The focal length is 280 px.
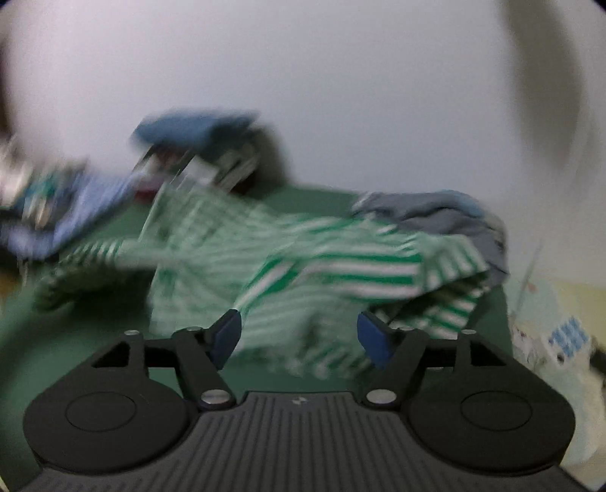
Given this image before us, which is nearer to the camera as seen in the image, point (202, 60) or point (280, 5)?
point (280, 5)

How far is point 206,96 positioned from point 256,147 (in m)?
0.184

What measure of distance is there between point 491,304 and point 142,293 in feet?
1.633

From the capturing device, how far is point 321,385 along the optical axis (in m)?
0.260

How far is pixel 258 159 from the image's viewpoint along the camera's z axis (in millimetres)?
642

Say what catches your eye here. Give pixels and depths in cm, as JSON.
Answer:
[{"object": "grey garment", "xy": [436, 212], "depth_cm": 43.1}]

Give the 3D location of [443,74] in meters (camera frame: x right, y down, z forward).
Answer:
(0.263, -0.310, 0.399)

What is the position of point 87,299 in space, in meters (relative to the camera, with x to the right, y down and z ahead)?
(-0.327, 0.087, 0.339)

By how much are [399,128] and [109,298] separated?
0.585m

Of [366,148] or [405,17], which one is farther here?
[366,148]

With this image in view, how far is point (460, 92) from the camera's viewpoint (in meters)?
0.405

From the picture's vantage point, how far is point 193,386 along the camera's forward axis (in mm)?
61

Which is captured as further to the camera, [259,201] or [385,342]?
[259,201]

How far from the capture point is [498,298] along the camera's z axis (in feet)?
1.092

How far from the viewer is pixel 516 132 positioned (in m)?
0.395

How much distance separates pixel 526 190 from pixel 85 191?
1.214 m

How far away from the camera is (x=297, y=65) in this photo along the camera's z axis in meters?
0.486

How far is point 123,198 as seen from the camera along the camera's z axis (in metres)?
0.697
